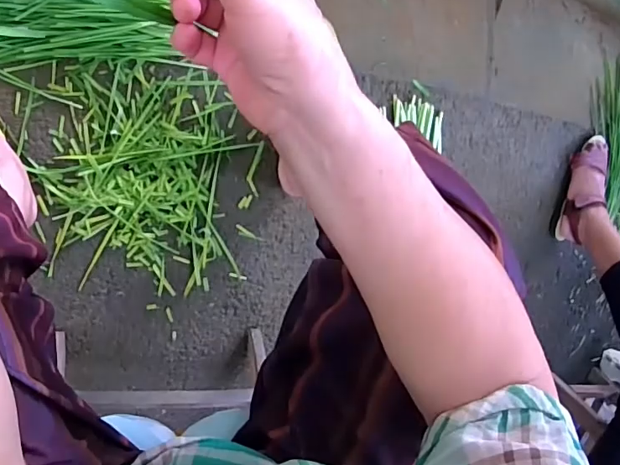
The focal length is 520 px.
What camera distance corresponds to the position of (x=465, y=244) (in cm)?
27.9

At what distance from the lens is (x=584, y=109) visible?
100.1 centimetres

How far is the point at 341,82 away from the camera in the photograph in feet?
0.806

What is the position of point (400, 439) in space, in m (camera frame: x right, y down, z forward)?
(0.078, 0.151, 0.366)

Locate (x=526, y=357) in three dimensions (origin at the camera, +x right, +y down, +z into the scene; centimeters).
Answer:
(13.6, 7.2, 28.6)

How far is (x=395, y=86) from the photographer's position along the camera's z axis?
0.821 m

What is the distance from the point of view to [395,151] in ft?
0.856

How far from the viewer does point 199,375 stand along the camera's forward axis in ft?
2.732

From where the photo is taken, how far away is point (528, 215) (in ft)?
3.273

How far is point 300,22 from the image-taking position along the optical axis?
235 millimetres

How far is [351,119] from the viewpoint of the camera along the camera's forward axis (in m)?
0.248

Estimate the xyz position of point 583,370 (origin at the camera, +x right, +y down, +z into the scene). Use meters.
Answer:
(0.776, 0.356, 1.221)
